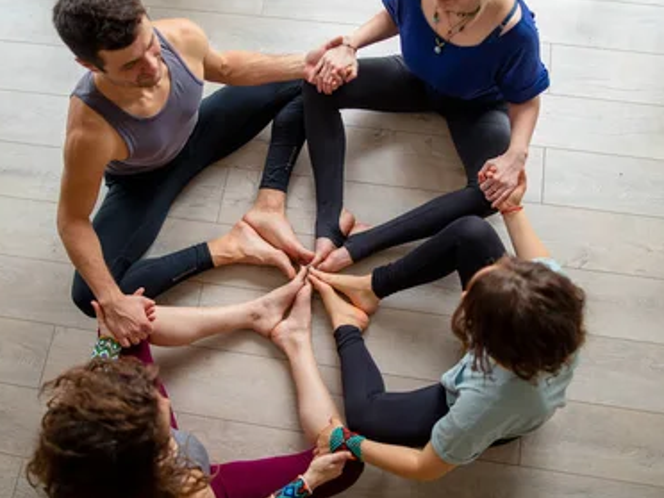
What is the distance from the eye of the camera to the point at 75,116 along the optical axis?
5.29ft

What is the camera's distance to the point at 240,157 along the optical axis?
86.6 inches

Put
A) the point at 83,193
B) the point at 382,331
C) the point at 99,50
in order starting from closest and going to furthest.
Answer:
the point at 99,50 → the point at 83,193 → the point at 382,331

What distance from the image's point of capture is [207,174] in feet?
7.13

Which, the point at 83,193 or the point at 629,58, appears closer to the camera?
the point at 83,193

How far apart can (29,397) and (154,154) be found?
2.45 feet

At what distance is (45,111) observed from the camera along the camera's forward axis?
7.55 feet

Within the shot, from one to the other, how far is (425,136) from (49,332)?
120 centimetres

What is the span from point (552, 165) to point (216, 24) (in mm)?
1129

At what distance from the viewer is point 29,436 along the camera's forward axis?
6.39 feet

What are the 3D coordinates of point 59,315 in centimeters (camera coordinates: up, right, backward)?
(-18, -76, -206)

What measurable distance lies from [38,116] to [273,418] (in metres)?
1.20

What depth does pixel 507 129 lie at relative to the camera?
197 centimetres

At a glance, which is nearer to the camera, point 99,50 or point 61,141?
point 99,50

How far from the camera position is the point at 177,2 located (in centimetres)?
240

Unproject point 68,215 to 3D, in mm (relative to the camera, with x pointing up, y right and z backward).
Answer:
(79, -616, -1727)

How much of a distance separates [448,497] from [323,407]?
37 cm

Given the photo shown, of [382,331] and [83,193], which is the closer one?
[83,193]

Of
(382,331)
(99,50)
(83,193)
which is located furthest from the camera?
(382,331)

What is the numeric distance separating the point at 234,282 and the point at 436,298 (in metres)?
0.55

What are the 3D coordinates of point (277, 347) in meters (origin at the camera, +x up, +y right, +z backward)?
(-0.26, -0.14, -1.98)

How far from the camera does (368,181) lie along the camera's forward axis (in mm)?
2154

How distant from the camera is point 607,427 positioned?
1.90 metres
